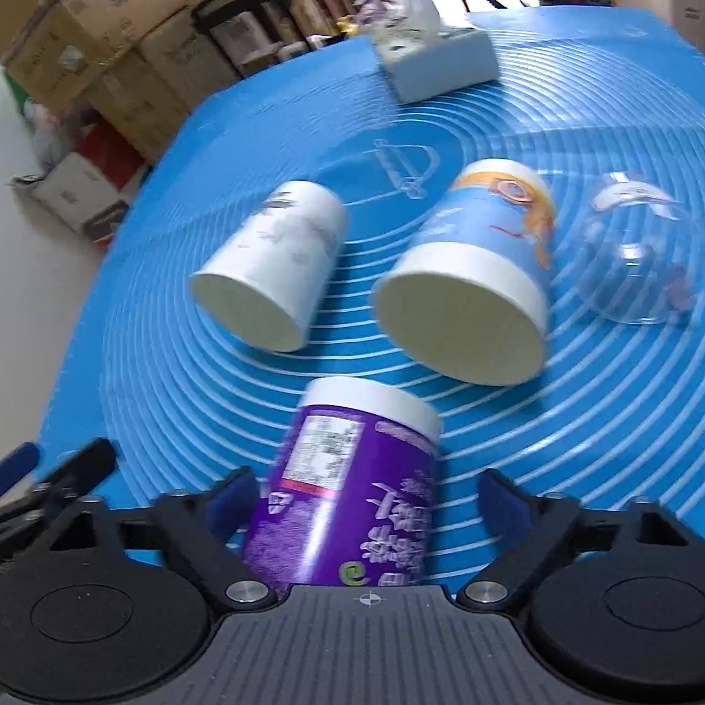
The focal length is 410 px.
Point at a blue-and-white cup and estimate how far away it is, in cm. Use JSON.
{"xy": [473, 277], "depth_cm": 12.3}
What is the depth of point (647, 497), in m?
0.133
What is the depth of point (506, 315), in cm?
12.9
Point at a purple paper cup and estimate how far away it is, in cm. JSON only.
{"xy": [349, 488], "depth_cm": 11.6}
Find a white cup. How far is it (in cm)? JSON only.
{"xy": [273, 266], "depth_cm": 18.0}
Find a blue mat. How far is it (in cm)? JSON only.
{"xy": [641, 434], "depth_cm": 14.3}
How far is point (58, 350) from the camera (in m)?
1.034
